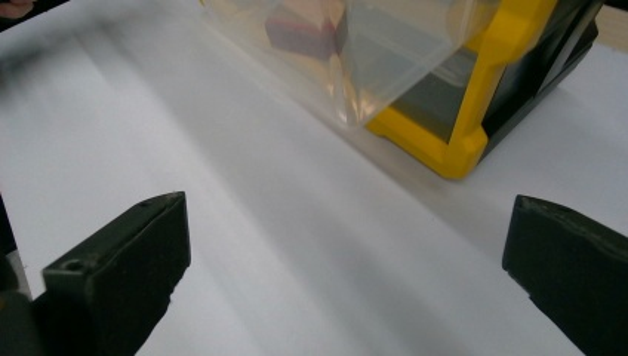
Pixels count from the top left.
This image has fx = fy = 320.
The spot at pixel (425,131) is 2.8 centimeters above the work surface.
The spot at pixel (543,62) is 6.9 centimeters above the work surface.
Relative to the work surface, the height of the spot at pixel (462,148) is 5.0 centimeters.
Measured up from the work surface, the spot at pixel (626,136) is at 0.0 centimeters.
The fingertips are 12.6 centimeters off the work surface.
